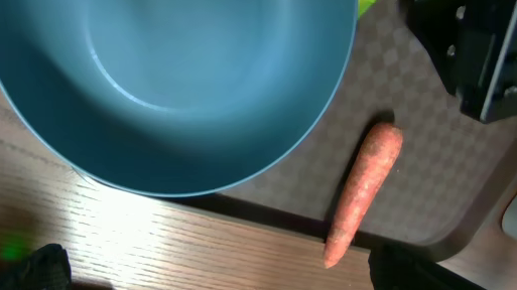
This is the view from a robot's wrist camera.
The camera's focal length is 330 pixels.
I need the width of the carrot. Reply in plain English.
The carrot: about 2.4 centimetres.
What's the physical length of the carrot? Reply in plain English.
Approximately 13.3 centimetres.
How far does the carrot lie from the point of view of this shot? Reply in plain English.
Somewhere near 26.1 centimetres.
